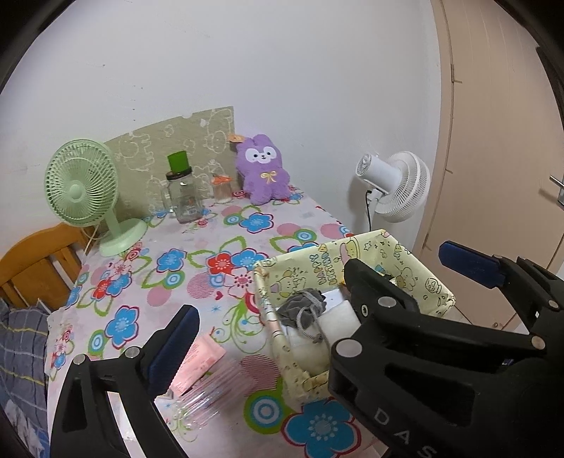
Need depth of the spot at (191, 292) from the camera. 34.6 cm.
what's the gap in depth from the spot at (210, 328) to the spot at (347, 183) 56.5 cm.
Tell me the distance from the viewpoint to the spot at (203, 342). 25.2 cm.
Measure the spot at (210, 328) to the spot at (177, 359), straight line. 22.8 cm.
